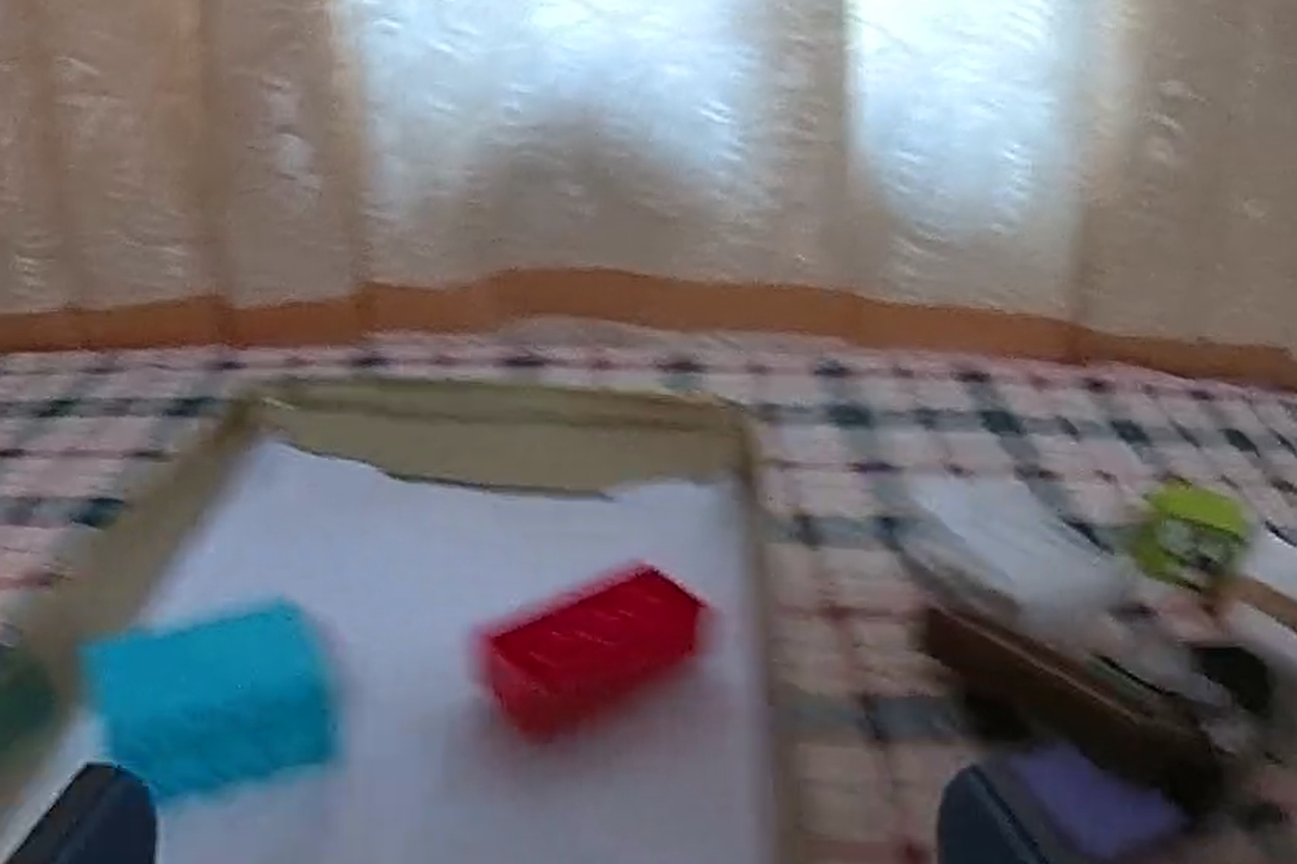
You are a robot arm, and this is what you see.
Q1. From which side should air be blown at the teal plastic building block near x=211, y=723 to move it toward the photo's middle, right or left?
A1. Left

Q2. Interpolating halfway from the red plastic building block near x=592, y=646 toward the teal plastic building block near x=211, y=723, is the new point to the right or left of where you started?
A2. Left

